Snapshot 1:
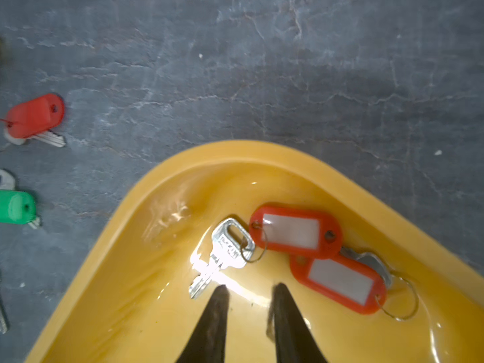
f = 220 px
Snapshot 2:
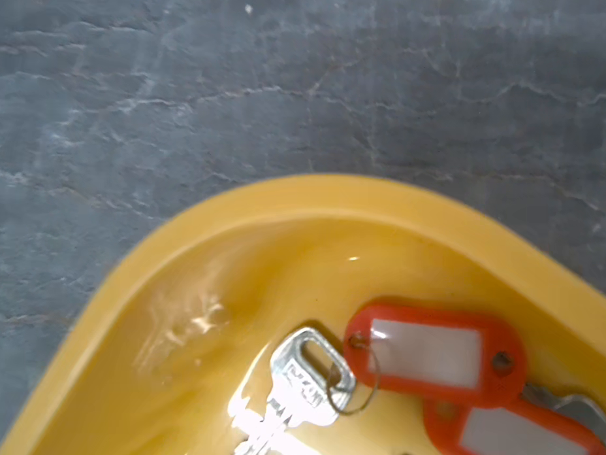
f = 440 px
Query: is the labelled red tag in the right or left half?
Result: right
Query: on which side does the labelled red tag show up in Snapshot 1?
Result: right
